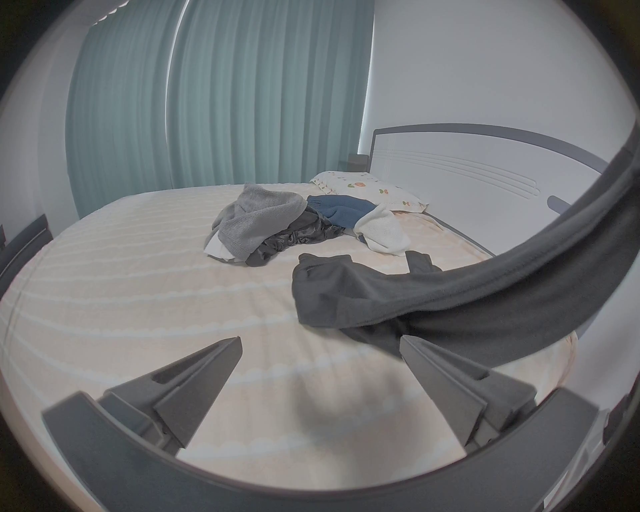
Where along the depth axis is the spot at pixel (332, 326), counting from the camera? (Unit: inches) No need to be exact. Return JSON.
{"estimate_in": 8}
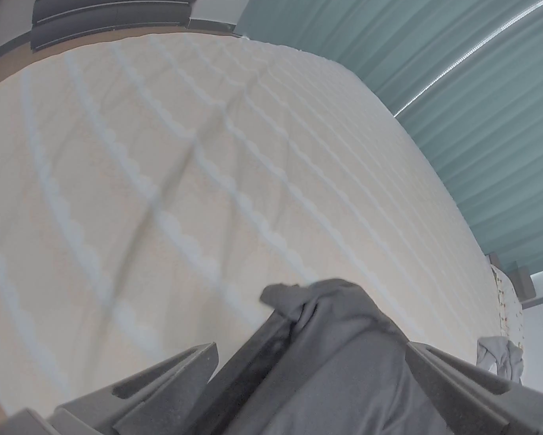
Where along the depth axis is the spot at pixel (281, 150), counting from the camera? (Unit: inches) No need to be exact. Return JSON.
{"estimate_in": 12}
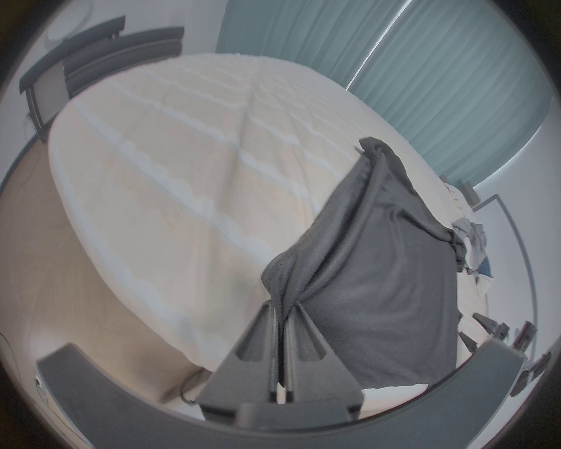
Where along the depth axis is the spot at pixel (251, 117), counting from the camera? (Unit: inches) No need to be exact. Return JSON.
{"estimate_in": 7}
